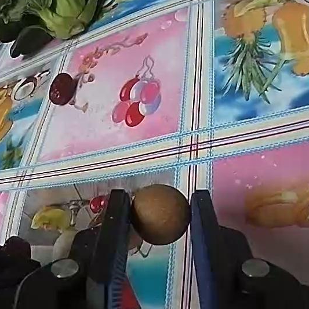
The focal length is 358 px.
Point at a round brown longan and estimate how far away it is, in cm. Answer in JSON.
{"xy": [161, 221], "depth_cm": 11.1}
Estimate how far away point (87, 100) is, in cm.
28.0
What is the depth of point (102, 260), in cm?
8.3
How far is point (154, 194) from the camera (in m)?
0.116
